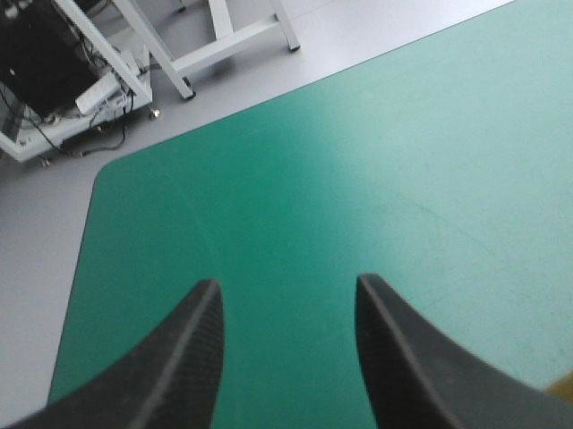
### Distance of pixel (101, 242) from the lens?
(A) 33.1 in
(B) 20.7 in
B

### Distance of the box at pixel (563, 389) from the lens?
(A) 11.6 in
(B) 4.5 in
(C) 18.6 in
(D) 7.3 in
A

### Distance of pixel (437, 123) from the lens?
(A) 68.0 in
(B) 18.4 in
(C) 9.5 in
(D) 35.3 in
B

